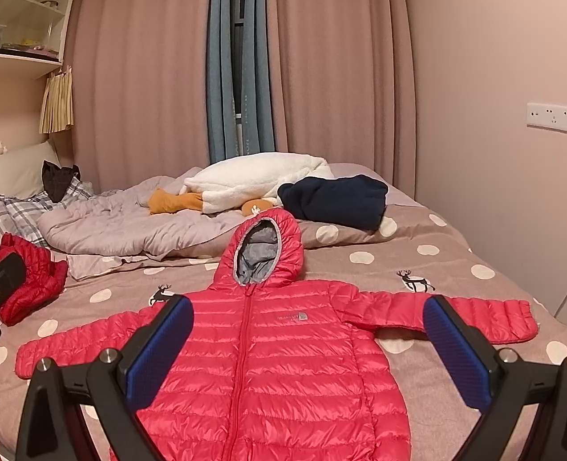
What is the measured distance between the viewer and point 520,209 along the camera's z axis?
0.746 metres

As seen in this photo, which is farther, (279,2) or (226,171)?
(279,2)

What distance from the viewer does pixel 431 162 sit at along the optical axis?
4.420ft

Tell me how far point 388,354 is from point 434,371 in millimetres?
82

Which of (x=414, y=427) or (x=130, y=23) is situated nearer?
(x=414, y=427)

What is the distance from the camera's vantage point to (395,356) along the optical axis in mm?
379

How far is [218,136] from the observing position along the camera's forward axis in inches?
55.39

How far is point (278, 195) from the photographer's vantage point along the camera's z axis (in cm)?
82.7

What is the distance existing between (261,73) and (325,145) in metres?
0.538

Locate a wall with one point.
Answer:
[533,62]

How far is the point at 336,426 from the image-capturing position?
0.868ft

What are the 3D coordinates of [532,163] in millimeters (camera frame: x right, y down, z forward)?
(876, -231, 647)

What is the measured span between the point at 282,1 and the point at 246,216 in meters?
1.256

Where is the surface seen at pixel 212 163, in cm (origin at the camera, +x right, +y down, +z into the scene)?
(-40.2, -36.8, 146.9)

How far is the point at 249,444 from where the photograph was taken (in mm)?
237

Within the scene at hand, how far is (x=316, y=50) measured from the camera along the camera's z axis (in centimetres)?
125.2

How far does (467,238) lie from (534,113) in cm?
69.4

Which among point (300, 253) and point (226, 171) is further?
point (226, 171)
